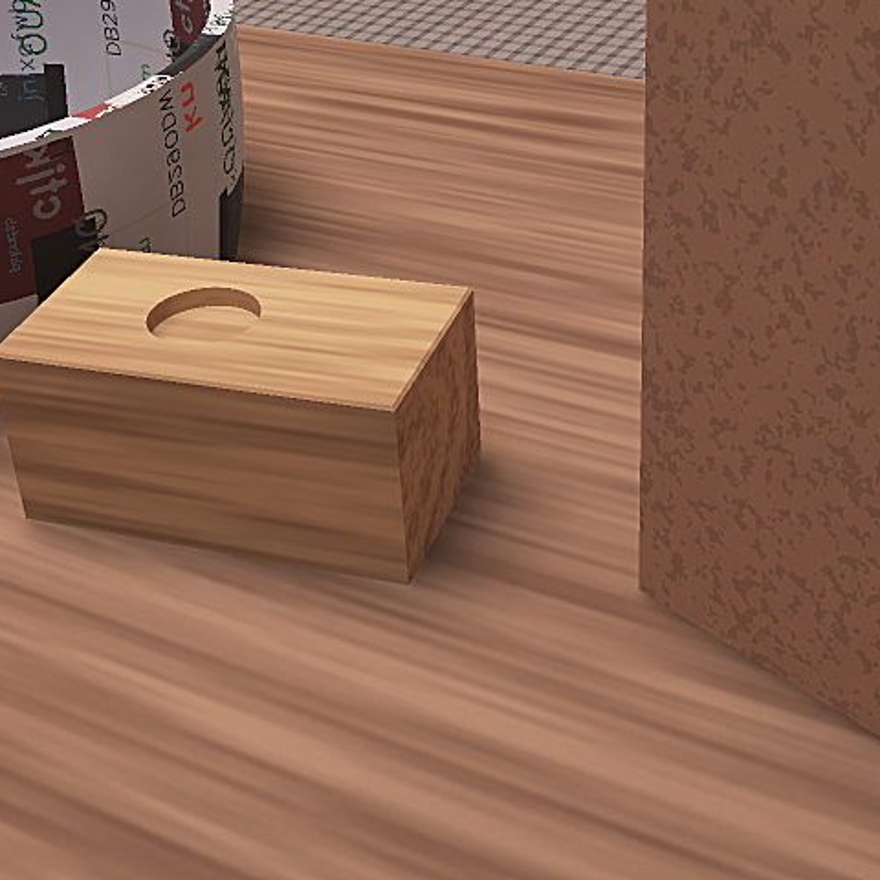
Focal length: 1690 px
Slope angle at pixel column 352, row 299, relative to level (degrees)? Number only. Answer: 0
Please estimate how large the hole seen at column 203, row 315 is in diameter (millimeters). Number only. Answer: 17
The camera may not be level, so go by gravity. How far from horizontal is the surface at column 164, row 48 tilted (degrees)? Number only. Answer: 86
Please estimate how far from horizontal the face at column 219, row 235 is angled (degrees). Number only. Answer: 81
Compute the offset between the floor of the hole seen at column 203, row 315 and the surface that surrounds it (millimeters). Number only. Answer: 3
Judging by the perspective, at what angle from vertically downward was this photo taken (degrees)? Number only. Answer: 56
